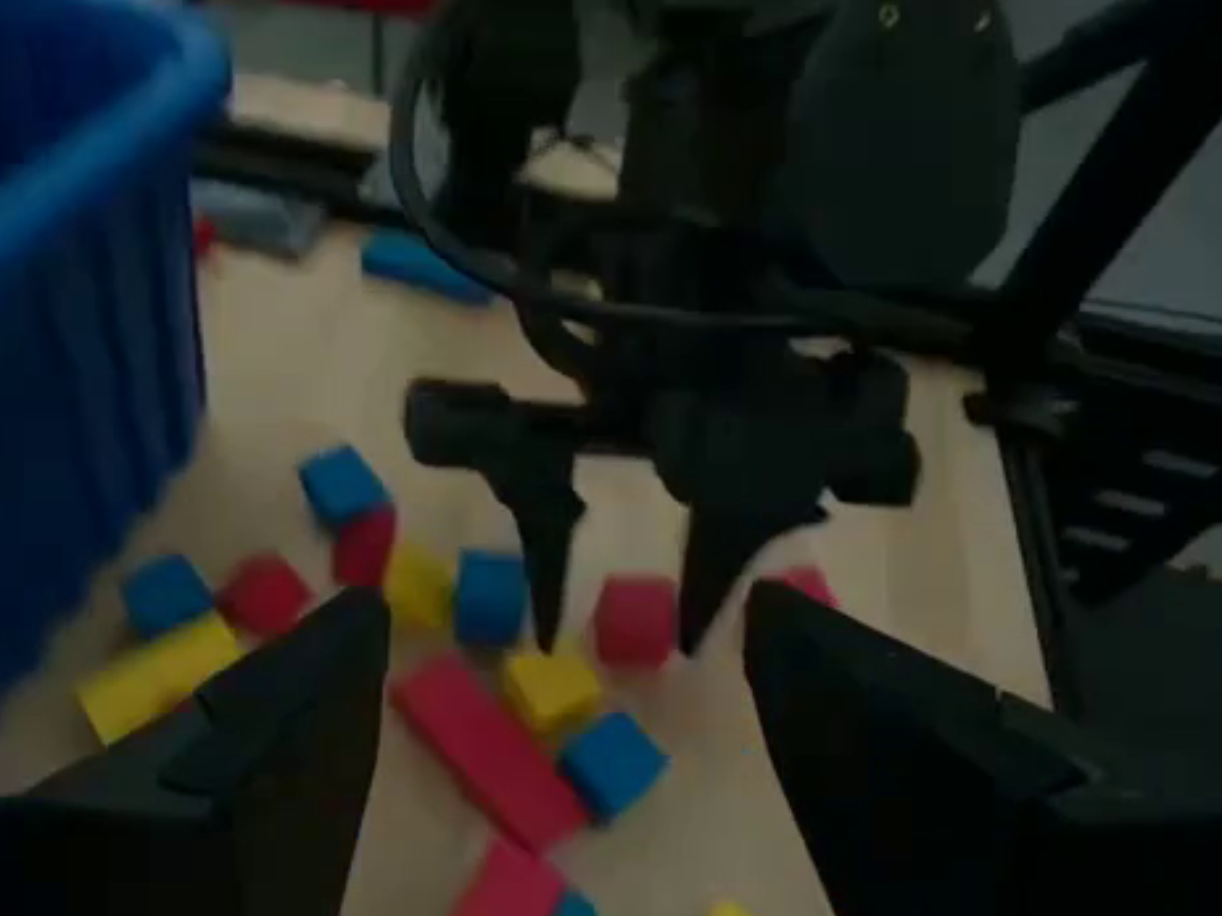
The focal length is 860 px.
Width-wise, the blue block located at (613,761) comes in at 3.4 cm.
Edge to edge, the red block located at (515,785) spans 3.3 cm.
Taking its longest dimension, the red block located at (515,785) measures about 8.7 cm.
